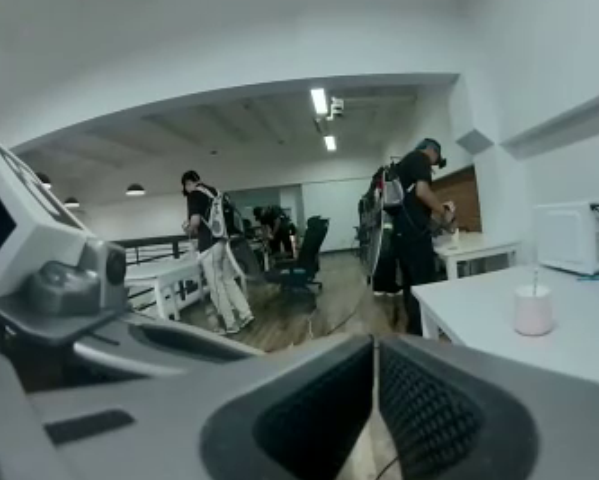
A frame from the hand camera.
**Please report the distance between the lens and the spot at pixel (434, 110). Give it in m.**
2.827 m

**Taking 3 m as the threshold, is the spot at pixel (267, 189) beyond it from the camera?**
Yes

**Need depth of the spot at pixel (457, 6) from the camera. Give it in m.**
1.557 m

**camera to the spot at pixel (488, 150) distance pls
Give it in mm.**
1664 mm

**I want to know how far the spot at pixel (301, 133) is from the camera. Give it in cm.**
509.3 cm

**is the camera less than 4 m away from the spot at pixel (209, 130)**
No

